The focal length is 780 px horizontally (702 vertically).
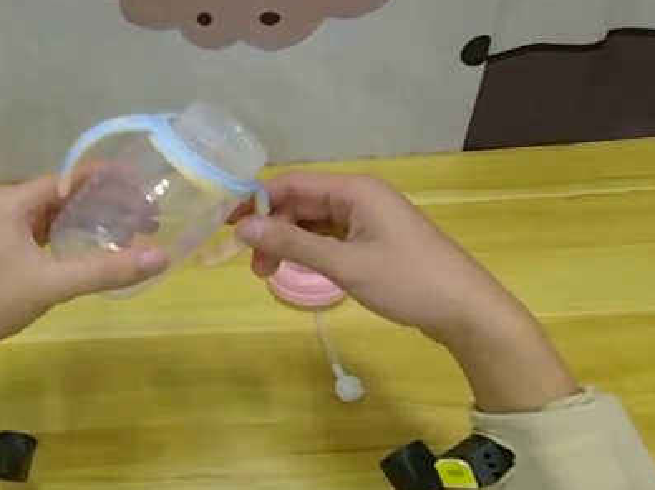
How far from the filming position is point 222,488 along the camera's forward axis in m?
0.51

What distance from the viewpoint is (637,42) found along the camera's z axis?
0.71 metres

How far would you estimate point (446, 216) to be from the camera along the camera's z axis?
703mm

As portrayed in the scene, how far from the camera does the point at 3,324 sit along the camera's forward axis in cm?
38.1

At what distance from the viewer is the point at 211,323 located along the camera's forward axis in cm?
58.8

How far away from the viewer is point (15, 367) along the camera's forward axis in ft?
1.77

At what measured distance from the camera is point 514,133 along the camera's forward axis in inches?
30.37

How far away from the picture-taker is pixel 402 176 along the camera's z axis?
2.486ft

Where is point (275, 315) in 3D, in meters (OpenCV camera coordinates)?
(-0.040, 0.058, 0.600)

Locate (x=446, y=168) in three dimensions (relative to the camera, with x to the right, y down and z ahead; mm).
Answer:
(108, -80, 762)

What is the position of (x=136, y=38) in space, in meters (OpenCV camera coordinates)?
(-0.149, -0.183, 0.596)

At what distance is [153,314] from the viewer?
1.941ft
